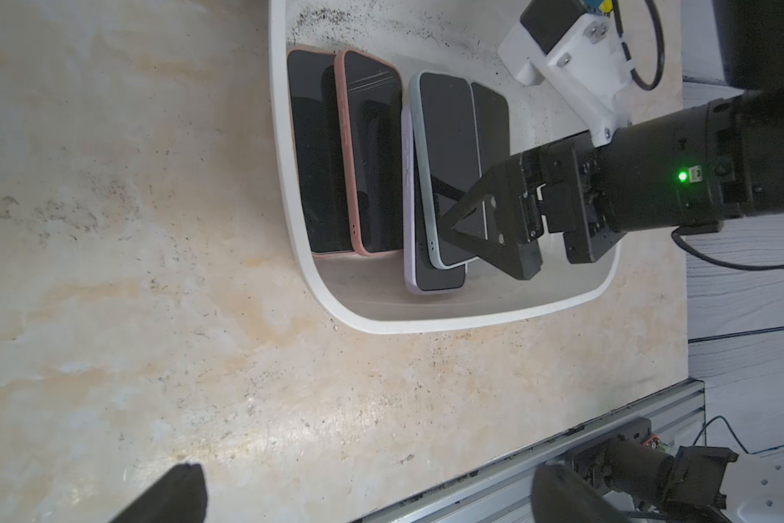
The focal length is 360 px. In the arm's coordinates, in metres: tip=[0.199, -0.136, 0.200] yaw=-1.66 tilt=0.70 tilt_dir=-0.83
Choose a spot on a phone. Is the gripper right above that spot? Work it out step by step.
Phone: pixel (368, 82)
Going straight down, the gripper lands at: (227, 349)
Gap right in the image ≈ 0.096 m
Gap up in the image ≈ 0.188 m
Image right, in the arm's axes = (cos(yaw), sin(yaw)) = (cos(-1.66), sin(-1.66)) = (-0.089, -0.996)
Image up, in the arm's axes = (-sin(yaw), cos(yaw)) = (0.996, -0.089)
Move = gap right × image right + gap up × image up = 0.096 × (-0.089, -0.996) + 0.188 × (0.996, -0.089) = (0.179, -0.112) m
Goal = tip + move = (0.199, -0.136) + (0.179, -0.112) = (0.378, -0.248) m
Distance to move = √(0.179² + (-0.112)²) = 0.211 m
Lined up (within 0.02 m)? 0.211 ≥ 0.02, so no
